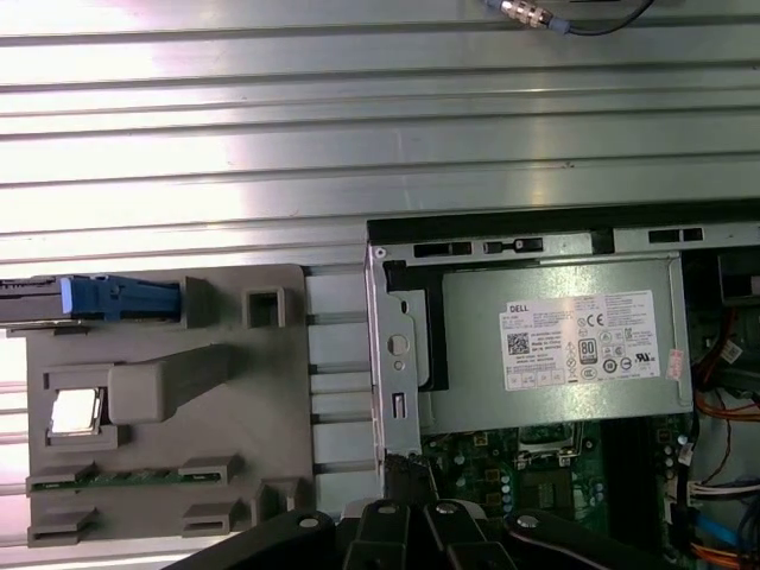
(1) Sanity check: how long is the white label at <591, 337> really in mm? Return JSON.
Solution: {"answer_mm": 76}
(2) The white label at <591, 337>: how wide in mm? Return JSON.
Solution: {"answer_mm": 41}
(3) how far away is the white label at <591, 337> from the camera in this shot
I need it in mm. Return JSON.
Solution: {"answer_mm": 225}
